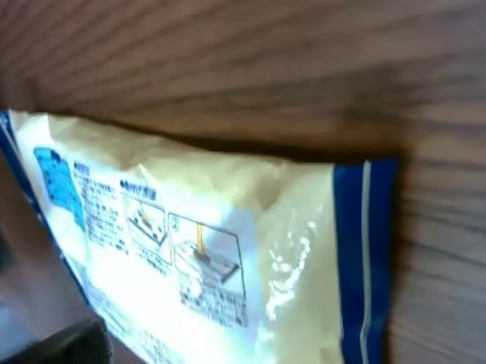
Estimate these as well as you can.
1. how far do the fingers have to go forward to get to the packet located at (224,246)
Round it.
About 3 cm along the axis.
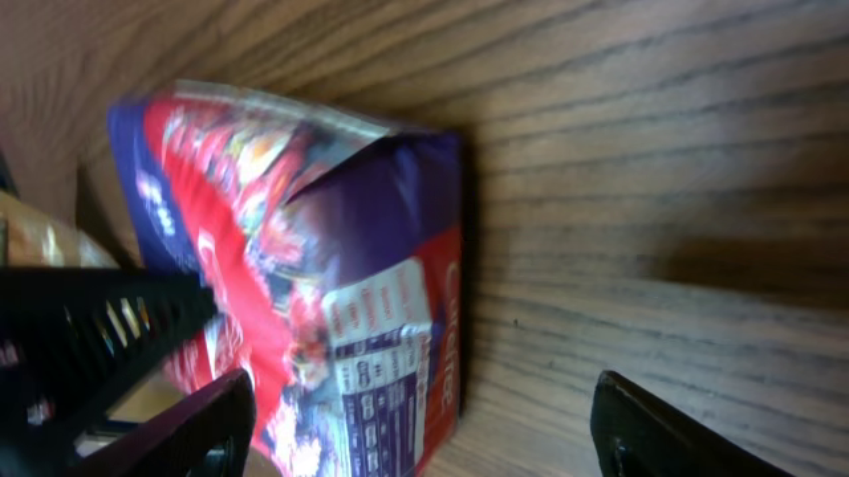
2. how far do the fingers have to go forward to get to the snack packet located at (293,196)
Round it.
About 2 cm along the axis.
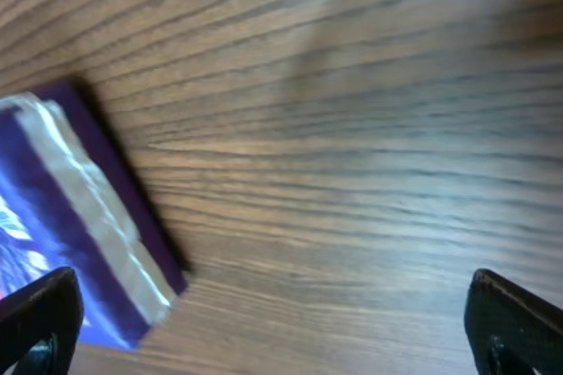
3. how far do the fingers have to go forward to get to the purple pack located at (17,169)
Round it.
About 9 cm along the axis.
